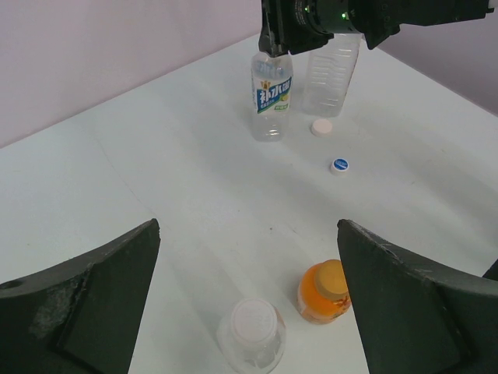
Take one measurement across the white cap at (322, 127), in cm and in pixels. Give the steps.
Real size ~ 4.1 cm
Endpoints: (311, 127), (332, 127)
Size in the image = 332 - 311 = 21 px
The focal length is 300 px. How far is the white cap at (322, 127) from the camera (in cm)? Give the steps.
Depth = focal length * real size / size in the image = 300 * 4.1 / 21 = 58.6 cm
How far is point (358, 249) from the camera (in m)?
0.120
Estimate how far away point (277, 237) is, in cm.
48.1
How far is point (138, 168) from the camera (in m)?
0.558
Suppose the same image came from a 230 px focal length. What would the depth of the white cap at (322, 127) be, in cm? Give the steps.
Depth = focal length * real size / size in the image = 230 * 4.1 / 21 = 44.9 cm
